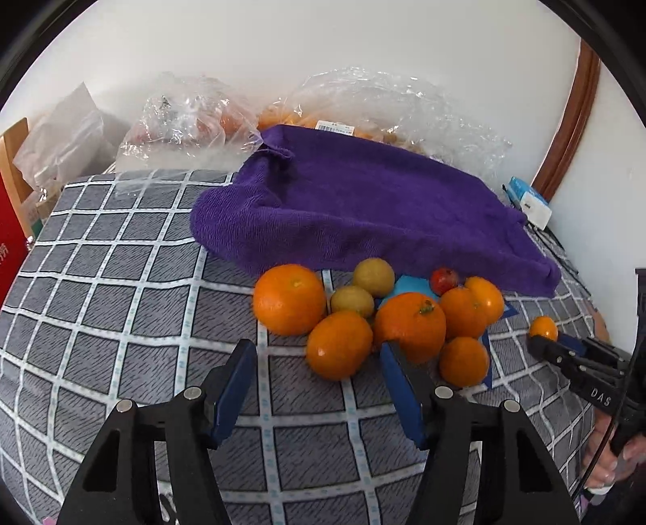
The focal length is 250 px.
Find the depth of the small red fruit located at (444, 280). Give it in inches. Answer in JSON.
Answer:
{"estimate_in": 6.7}
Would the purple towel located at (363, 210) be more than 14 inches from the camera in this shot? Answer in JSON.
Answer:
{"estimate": false}
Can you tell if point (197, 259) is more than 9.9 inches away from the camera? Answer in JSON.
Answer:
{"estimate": false}
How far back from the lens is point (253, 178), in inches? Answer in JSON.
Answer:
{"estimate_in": 6.5}
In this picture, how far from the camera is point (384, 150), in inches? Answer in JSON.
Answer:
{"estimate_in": 11.6}
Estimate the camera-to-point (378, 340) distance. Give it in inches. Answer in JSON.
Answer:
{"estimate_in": 4.9}
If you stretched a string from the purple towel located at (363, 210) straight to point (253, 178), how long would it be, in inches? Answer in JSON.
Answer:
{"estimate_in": 4.2}
